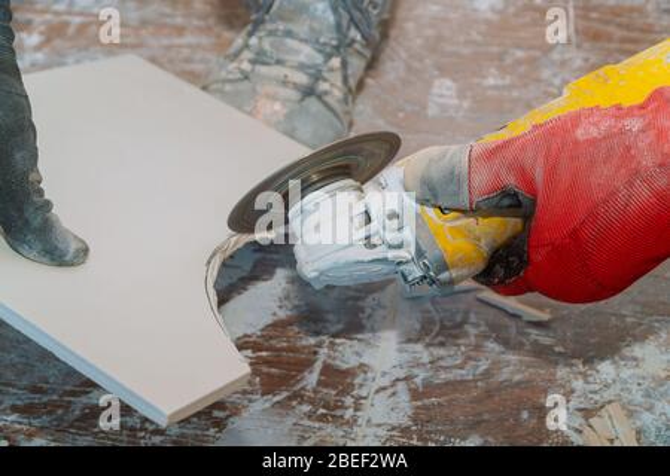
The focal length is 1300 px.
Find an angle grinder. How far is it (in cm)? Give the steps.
Location: (368, 219)
Opposite edges: (249, 192), (499, 246)
Apparent size = sqrt((499 - 249)**2 + (246 - 192)**2) = 256 px
True size ~ 16.8 cm
Depth = focal length * true size / apparent size = 1300 * 16.8 / 256 = 85.3 cm
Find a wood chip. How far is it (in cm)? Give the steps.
Location: (514, 307)
Opposite edges: (477, 295), (550, 319)
Apparent size = sqrt((550 - 477)**2 + (319 - 295)**2) = 77 px
True size ~ 5.7 cm
Depth = focal length * true size / apparent size = 1300 * 5.7 / 77 = 96.2 cm
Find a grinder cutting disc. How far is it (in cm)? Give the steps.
Location: (320, 173)
Opposite edges: (228, 217), (399, 137)
Apparent size = sqrt((399 - 228)**2 + (217 - 137)**2) = 189 px
True size ~ 13.2 cm
Depth = focal length * true size / apparent size = 1300 * 13.2 / 189 = 90.8 cm
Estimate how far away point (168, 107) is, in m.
1.033
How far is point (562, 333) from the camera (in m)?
0.959
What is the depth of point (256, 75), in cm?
113.2
